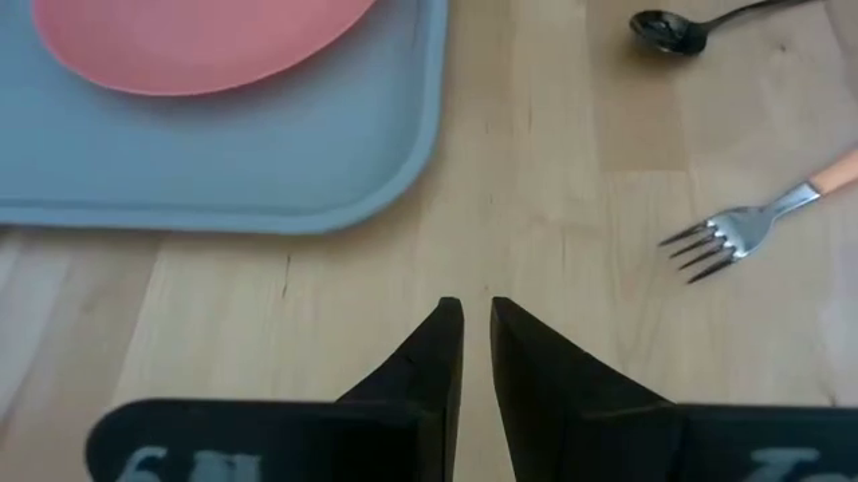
For someone behind the camera facing the same way, is the tray seen at <270, 176> on their right-hand side?
A: no
B: yes
A
Suppose a sheet of paper hides the photo's right half. Would most of the spoon seen at <670, 31> be hidden?
A: no
B: yes
B
